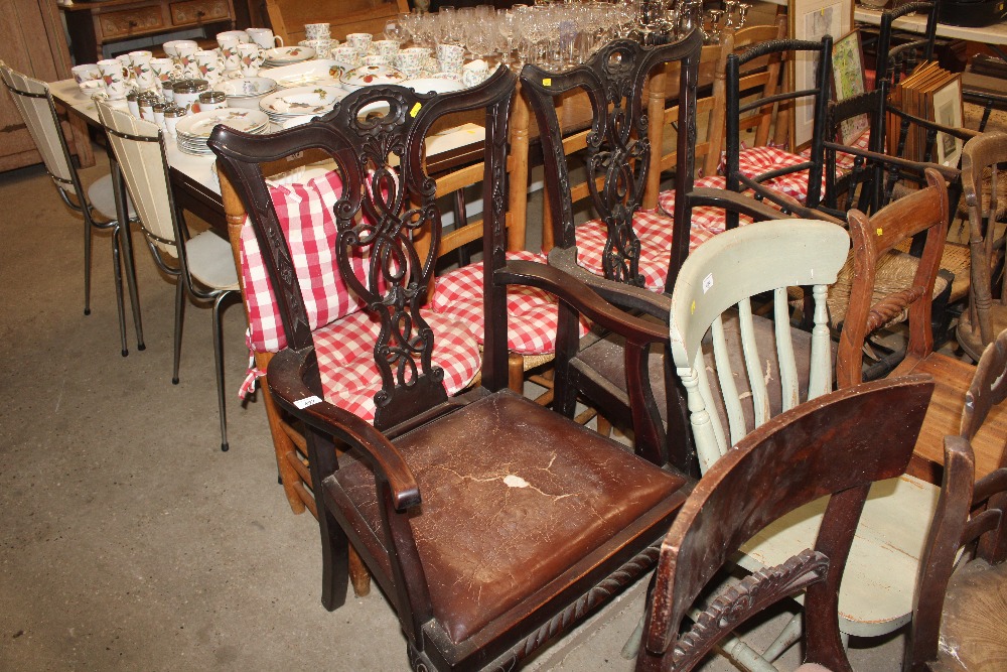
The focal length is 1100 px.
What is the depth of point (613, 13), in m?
3.520
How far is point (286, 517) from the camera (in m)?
2.904
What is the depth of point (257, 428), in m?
3.256
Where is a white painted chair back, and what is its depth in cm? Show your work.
Position in the image: (734, 288)
Edges: (700, 467), (793, 220)
Apparent size = sqrt((793 - 700)**2 + (467 - 220)**2) = 264 px
Physical size ~ 47.8 cm
Depth = focal length * physical size / apparent size = 1100 * 47.8 / 264 = 199.2 cm
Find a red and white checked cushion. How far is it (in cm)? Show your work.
Position in the image: (307, 262)
Edges: (275, 351), (323, 175)
Apparent size = sqrt((323 - 275)**2 + (351 - 175)**2) = 182 px
Physical size ~ 38.9 cm
Depth = focal length * physical size / apparent size = 1100 * 38.9 / 182 = 235.1 cm
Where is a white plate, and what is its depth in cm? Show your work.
Position in the image: (222, 117)
Edges: (175, 126), (268, 117)
Apparent size = sqrt((268 - 175)**2 + (126 - 117)**2) = 93 px
Physical size ~ 24.7 cm
Depth = focal length * physical size / apparent size = 1100 * 24.7 / 93 = 292.2 cm
